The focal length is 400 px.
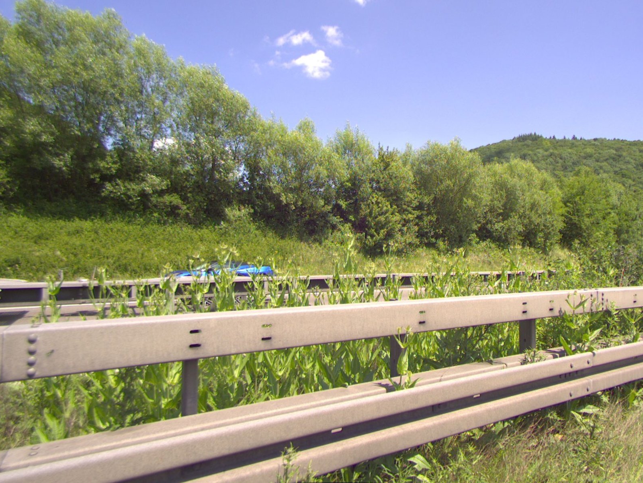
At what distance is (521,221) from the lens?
4231cm

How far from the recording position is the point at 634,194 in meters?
54.0

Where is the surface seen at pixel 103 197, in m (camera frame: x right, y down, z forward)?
(-12.76, -2.47, 23.88)

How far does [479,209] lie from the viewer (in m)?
32.9

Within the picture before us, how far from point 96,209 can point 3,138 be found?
5063 millimetres

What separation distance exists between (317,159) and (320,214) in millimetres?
4114

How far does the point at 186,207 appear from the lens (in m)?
24.3

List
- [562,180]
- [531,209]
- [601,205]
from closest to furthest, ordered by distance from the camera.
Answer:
[531,209], [601,205], [562,180]

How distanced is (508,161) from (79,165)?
3686 cm

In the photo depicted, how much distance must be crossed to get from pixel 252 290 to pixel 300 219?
2652 cm

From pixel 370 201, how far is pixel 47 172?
2171cm

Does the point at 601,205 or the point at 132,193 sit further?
the point at 601,205

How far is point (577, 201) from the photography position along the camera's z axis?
44050mm

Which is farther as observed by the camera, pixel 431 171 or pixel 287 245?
pixel 431 171

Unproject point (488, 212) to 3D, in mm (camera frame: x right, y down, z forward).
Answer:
(16045, -2659, 37359)

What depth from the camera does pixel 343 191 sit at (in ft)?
99.7

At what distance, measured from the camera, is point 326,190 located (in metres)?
32.4

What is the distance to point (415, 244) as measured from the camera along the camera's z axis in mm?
32610

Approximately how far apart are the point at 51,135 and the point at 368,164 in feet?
66.3

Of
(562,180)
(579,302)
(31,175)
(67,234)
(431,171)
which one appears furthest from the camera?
(562,180)

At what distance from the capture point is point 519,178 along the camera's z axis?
3959 cm

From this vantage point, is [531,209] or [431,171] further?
[531,209]

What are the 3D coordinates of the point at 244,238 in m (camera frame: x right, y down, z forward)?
(-4.74, -0.14, 24.86)
